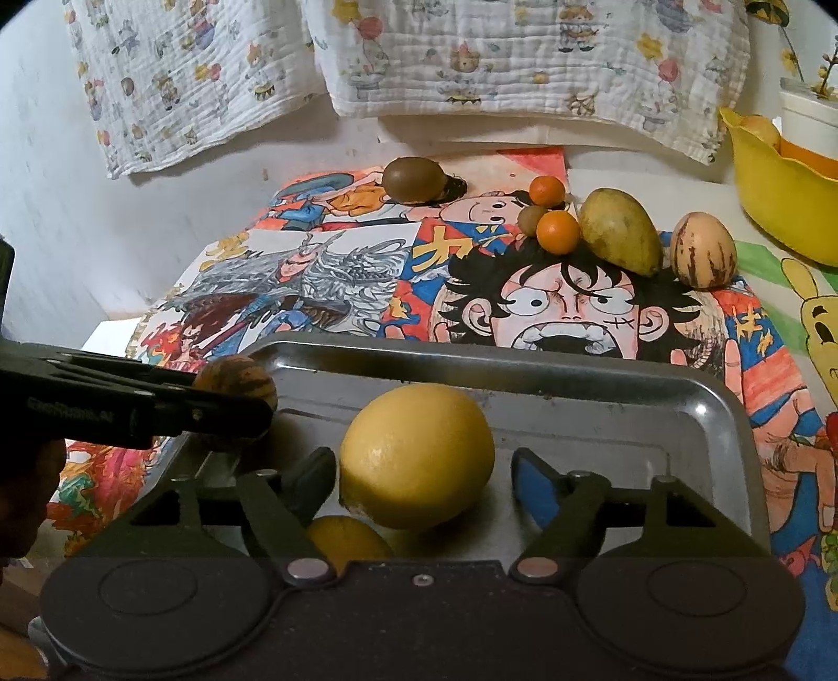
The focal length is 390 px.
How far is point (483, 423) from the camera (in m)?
0.13
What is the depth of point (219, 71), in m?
0.36
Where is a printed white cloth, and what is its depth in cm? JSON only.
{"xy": [176, 76], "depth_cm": 36.7}
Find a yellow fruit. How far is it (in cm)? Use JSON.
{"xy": [417, 452], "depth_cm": 11.8}
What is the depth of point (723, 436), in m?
0.14
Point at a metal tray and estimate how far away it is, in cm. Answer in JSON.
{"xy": [629, 421], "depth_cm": 17.3}
